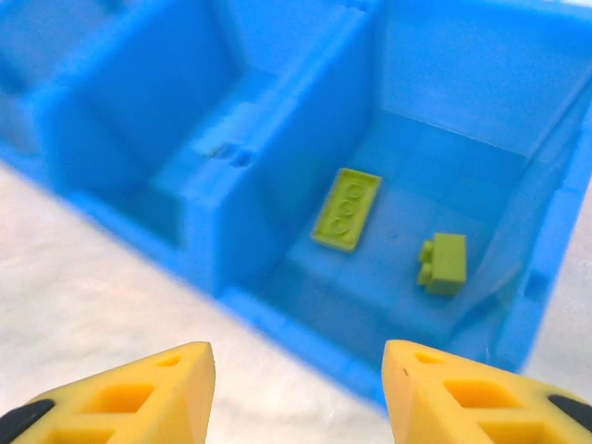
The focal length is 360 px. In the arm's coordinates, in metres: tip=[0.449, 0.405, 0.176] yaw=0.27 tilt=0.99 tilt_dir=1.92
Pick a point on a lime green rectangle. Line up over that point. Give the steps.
Lime green rectangle: pixel (348, 203)
Going straight down, the gripper lands at: (327, 403)
Gap right in the picture ≈ 0.024 m
Gap up in the picture ≈ 0.135 m
Picture right, in the arm's axes = (cos(yaw), sin(yaw)) = (cos(0.27), sin(0.27)) = (0.964, 0.267)
Picture up, in the arm's axes = (-sin(yaw), cos(yaw)) = (-0.267, 0.964)
Move = gap right · picture right + gap up · picture up = 0.024 · (0.964, 0.267) + 0.135 · (-0.267, 0.964) = (-0.013, 0.137) m
New position = tip + move = (0.449, 0.405) + (-0.013, 0.137) = (0.436, 0.542) m
Distance to move = √((-0.013)² + 0.137²) = 0.138 m
Lined up before the move (within 0.02 m)? 0.138 ≥ 0.02, so no
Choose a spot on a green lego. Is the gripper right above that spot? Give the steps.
Green lego: pixel (442, 256)
Going straight down, the gripper lands at: (327, 403)
Gap right in the picture ≈ 0.078 m
Gap up in the picture ≈ 0.079 m
Picture right, in the arm's axes = (cos(yaw), sin(yaw)) = (cos(0.27), sin(0.27)) = (0.964, 0.267)
Picture up, in the arm's axes = (-sin(yaw), cos(yaw)) = (-0.267, 0.964)
Move = gap right · picture right + gap up · picture up = 0.078 · (0.964, 0.267) + 0.079 · (-0.267, 0.964) = (0.054, 0.097) m
New position = tip + move = (0.449, 0.405) + (0.054, 0.097) = (0.503, 0.502) m
Distance to move = √(0.054² + 0.097²) = 0.111 m
Lined up (within 0.02 m)? 0.111 ≥ 0.02, so no
